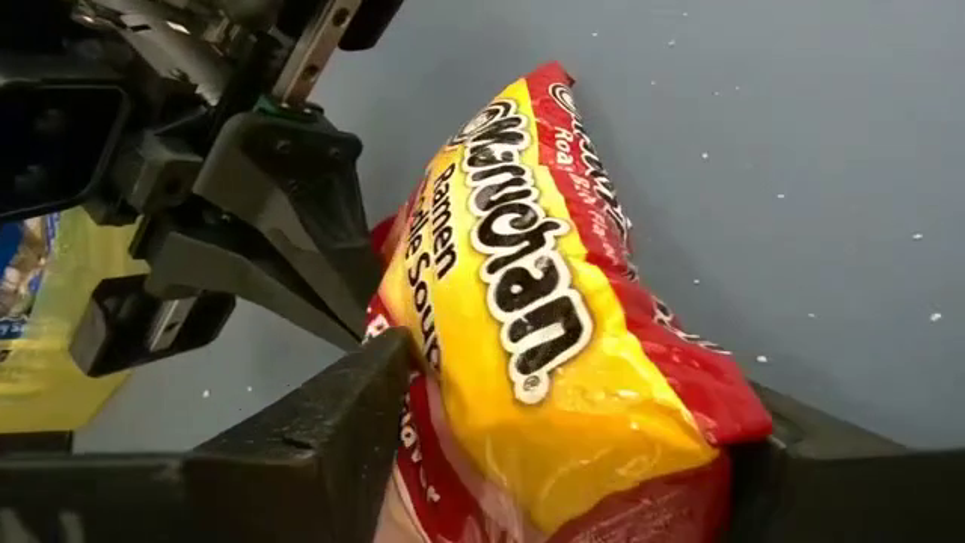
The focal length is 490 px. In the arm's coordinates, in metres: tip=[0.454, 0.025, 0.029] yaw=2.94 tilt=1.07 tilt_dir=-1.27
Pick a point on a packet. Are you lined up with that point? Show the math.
Packet: pixel (528, 347)
Where the gripper would land if it went straight down: (526, 351)
Offset right in the picture ≈ 0.011 m
Offset up in the picture ≈ -0.006 m
Picture right, in the arm's axes = (cos(yaw), sin(yaw)) = (cos(2.94), sin(2.94)) = (-0.980, 0.200)
Picture up, in the arm's axes = (-sin(yaw), cos(yaw)) = (-0.200, -0.980)
Move = offset right × picture right + offset up × picture up = 0.011 × (-0.980, 0.200) + (-0.006) × (-0.200, -0.980) = (-0.010, 0.008) m
Goal = tip + move = (0.454, 0.025) + (-0.010, 0.008) = (0.444, 0.033) m
Length of the move = √((-0.010)² + 0.008²) = 0.013 m
Lined up (within 0.02 m)? 0.013 < 0.02, so yes
